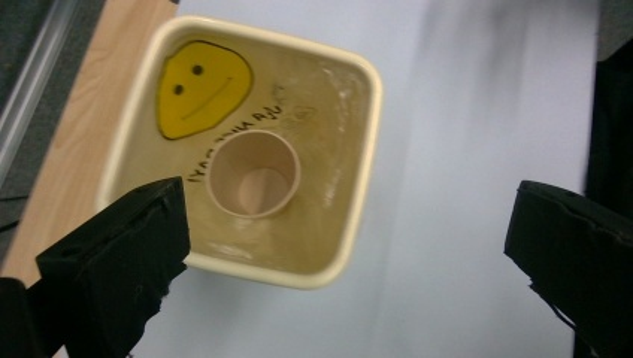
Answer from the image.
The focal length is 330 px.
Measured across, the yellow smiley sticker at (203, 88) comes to 8 centimetres.
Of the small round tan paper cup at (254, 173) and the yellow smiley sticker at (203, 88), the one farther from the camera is the small round tan paper cup.
